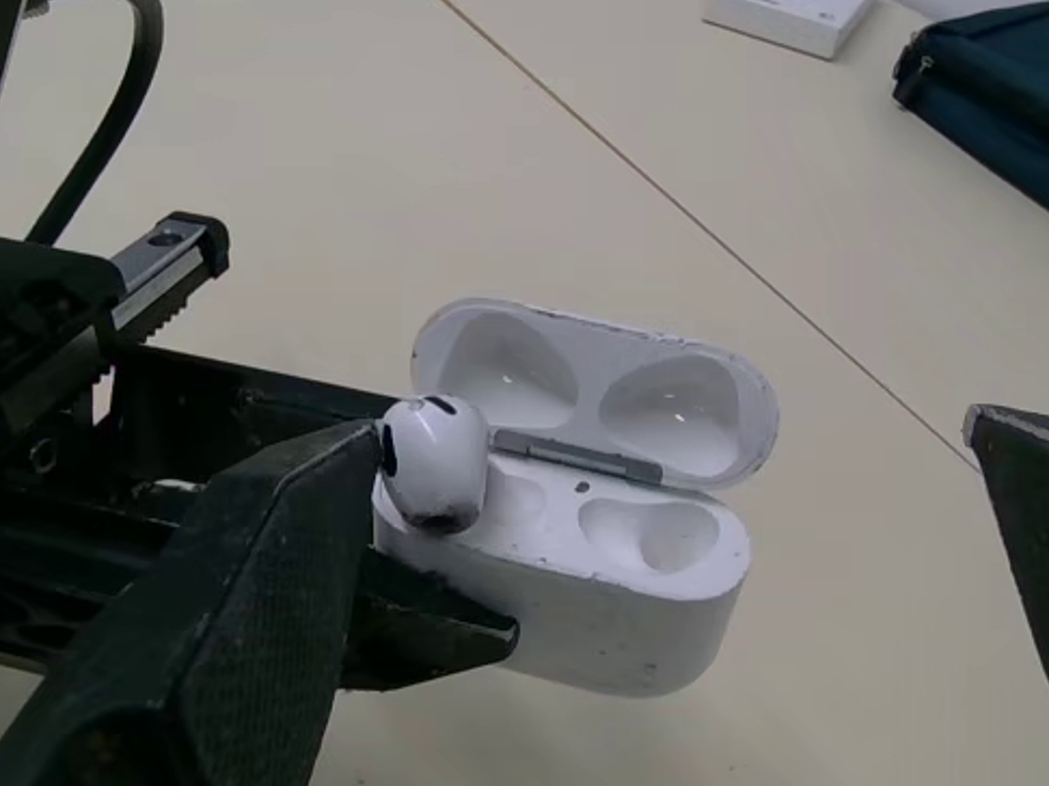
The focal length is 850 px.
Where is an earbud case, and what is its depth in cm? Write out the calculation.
Location: (601, 543)
Endpoints: (530, 671), (607, 324)
Size in the image = sqrt((607 - 530)**2 + (671 - 324)**2) = 355 px
Physical size ~ 5.0 cm
Distance = focal length * physical size / size in the image = 850 * 5.0 / 355 = 12.0 cm
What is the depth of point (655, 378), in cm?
12.3
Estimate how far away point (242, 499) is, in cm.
7.2
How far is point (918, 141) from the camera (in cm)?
51.1
